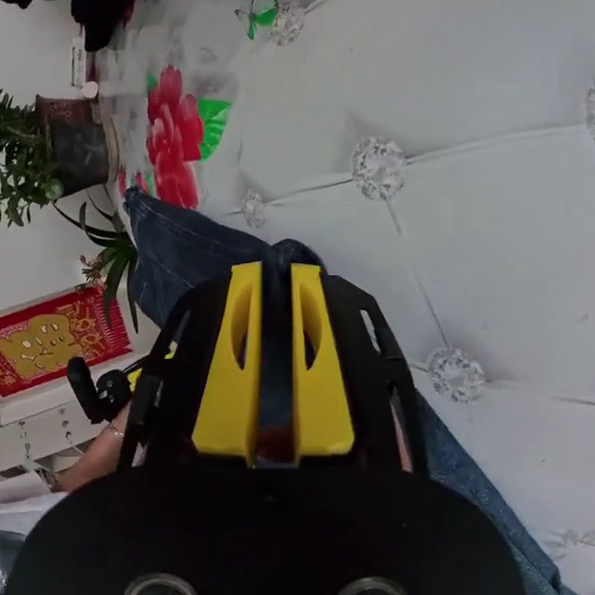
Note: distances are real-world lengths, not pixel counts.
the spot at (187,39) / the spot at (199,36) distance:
1.7 cm.
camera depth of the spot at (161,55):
16.9 cm.
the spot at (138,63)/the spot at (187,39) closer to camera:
The spot at (187,39).
